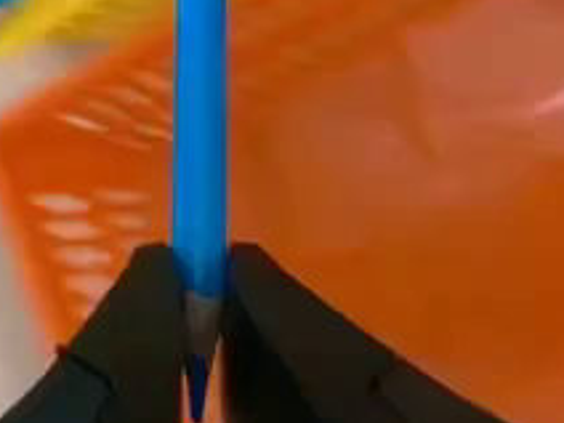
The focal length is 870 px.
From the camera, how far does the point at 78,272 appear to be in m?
0.192

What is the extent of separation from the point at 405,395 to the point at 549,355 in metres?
0.146

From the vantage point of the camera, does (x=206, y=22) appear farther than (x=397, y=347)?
No

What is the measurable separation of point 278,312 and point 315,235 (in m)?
0.136

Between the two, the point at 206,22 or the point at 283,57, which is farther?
the point at 283,57

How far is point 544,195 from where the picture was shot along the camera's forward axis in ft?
0.682

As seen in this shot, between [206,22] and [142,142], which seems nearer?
[206,22]

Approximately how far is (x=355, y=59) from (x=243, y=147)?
3.6 cm

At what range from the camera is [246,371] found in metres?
0.086

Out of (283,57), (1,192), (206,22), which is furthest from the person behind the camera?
(283,57)

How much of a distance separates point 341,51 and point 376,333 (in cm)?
6.9

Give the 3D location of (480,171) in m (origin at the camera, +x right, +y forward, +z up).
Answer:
(0.044, 0.211, 0.010)

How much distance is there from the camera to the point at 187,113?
103 millimetres

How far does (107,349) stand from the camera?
74mm

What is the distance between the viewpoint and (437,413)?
0.069m

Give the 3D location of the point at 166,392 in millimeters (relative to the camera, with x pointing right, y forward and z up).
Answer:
(-9, 68, -14)

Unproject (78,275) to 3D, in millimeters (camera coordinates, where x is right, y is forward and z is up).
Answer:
(-46, 191, -15)

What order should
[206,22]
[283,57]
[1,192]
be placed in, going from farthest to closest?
[283,57]
[1,192]
[206,22]

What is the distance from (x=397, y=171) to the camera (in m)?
0.216

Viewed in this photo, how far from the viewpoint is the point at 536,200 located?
20.8 centimetres

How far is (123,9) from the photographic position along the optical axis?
19.3cm

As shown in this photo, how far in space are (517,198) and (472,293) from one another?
2.4 cm
